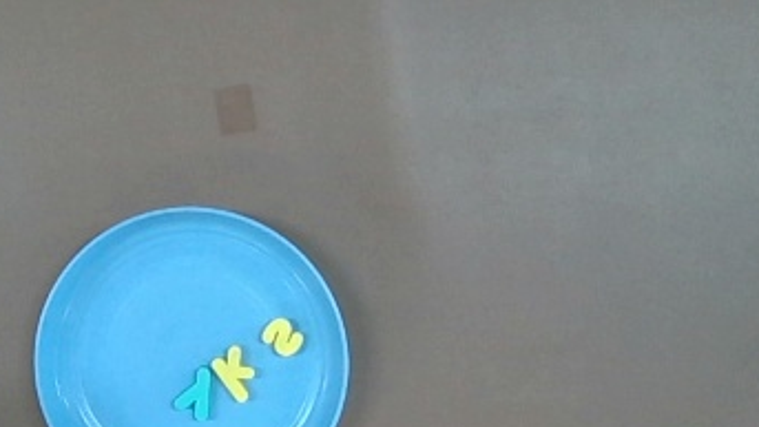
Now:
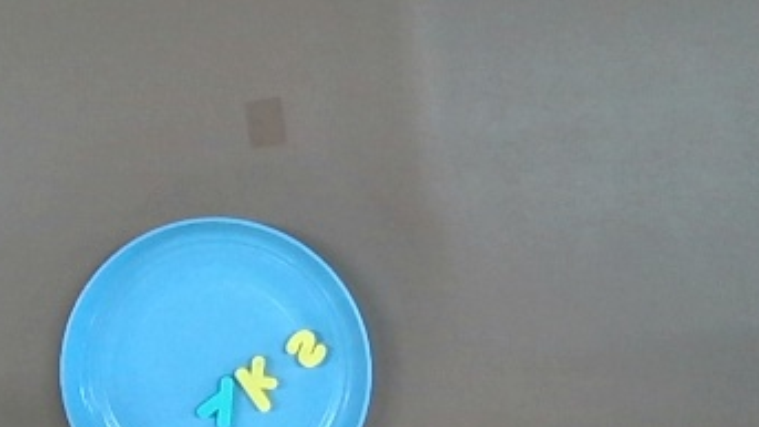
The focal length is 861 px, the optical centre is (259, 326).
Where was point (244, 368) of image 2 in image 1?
[220, 358]
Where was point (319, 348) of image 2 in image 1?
[296, 336]
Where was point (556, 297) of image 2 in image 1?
[534, 279]
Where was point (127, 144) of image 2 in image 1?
[96, 135]
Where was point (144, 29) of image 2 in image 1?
[110, 18]
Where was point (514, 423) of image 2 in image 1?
[495, 407]
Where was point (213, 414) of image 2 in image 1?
[190, 406]
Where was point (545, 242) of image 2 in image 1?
[521, 223]
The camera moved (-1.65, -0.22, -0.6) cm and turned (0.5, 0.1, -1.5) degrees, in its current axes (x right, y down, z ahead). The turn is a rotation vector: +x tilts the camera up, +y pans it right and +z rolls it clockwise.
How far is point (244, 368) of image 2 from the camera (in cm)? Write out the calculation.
In image 1: (220, 358)
Lens distortion: small
Corrected for the turn = (220, 358) rotated by (-0.5, -0.1, 1.5) degrees = (218, 364)
Parallax in x = 218 - 244 = -26 px
Pixels from centre = 218 - 259 = -41 px
Depth = (focal length * move right - pixels from centre * move ahead) / parallax = (861 * (-1.65) - (-41) * (-0.6)) / (-26) = (-1420.65 - 24.6) / (-26) = -1445.25 / (-26) = 55.6 cm
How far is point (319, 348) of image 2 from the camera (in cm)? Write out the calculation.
In image 1: (296, 336)
Lens distortion: small
Corrected for the turn = (296, 336) rotated by (-0.5, -0.1, 1.5) degrees = (294, 344)
Parallax in x = 294 - 319 = -25 px
Pixels from centre = 294 - 259 = 35 px
Depth = (focal length * move right - pixels from centre * move ahead) / parallax = (861 * (-1.65) - 35 * (-0.6)) / (-25) = (-1420.65 - (-21)) / (-25) = -1399.65 / (-25) = 56.0 cm
